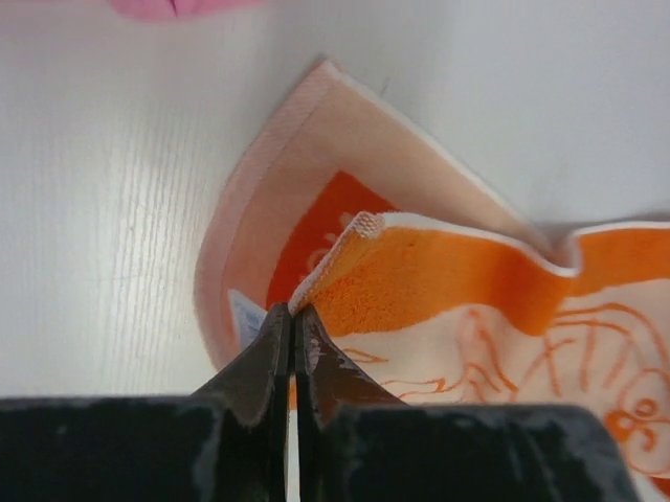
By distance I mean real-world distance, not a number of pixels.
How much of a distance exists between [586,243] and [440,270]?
12.6 cm

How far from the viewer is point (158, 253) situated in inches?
11.16

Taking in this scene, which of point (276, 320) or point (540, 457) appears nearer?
point (540, 457)

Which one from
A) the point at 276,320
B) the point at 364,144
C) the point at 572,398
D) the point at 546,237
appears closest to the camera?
the point at 276,320

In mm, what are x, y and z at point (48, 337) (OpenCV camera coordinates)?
(-189, 57, 283)

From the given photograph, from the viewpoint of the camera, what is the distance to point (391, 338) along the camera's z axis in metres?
0.312

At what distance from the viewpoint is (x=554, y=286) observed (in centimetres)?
34.8

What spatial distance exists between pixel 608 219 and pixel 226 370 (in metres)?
0.356

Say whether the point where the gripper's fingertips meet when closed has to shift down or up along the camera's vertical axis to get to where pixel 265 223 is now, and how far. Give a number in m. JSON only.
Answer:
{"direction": "up", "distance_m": 0.037}

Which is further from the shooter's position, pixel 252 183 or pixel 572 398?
pixel 572 398

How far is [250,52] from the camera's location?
0.857 ft

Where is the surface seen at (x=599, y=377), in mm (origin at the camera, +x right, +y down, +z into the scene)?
(215, 103, 384)

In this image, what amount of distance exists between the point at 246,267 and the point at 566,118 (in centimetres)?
24.2

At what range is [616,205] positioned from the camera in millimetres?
354

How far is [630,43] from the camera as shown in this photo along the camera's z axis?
0.316 metres

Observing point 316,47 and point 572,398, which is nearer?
point 316,47

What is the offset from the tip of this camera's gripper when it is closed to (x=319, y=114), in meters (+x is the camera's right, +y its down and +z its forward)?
(0.004, -0.104, 0.132)

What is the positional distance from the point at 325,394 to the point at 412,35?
263 mm

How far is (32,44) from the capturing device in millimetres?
233

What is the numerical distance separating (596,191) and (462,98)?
13.1 centimetres

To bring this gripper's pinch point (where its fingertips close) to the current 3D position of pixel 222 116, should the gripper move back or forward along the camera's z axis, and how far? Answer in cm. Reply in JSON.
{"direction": "forward", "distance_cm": 11.9}

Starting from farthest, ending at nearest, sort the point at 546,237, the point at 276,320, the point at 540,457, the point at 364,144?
1. the point at 546,237
2. the point at 364,144
3. the point at 276,320
4. the point at 540,457

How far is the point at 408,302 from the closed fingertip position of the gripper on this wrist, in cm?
17.3

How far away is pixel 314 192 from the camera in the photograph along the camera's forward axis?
0.969 feet

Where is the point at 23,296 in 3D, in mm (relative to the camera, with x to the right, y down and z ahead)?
(-198, 29, 271)

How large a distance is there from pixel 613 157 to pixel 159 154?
31.6 cm

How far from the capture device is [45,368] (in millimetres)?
289
